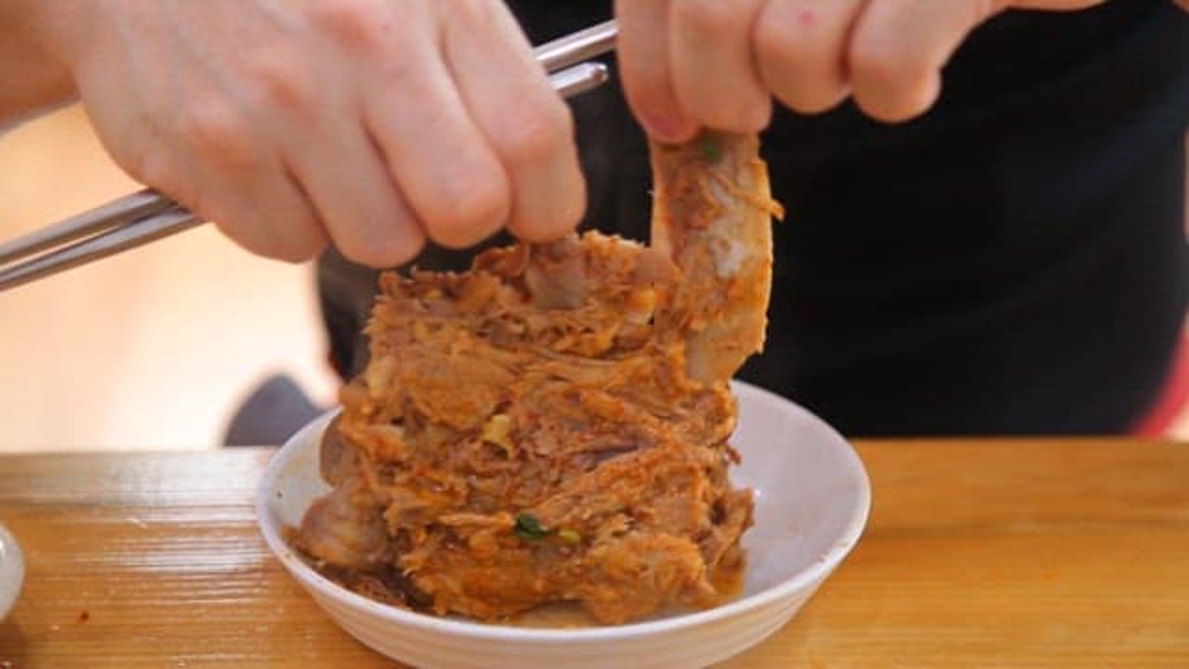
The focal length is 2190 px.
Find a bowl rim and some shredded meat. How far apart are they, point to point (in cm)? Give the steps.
Bowl rim: pixel (573, 632), depth ≈ 52.9 cm
Shredded meat: pixel (560, 413), depth ≈ 57.0 cm
Difference in the image plane ≈ 5.2 cm
Depth difference = 57.0 - 52.9 = 4.1 cm
Distance = sqrt(difference in the image plane^2 + depth difference^2) = sqrt(5.2^2 + 4.1^2) = 6.6 cm
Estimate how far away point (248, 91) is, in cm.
51.8
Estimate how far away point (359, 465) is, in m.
0.57
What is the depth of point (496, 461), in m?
0.57
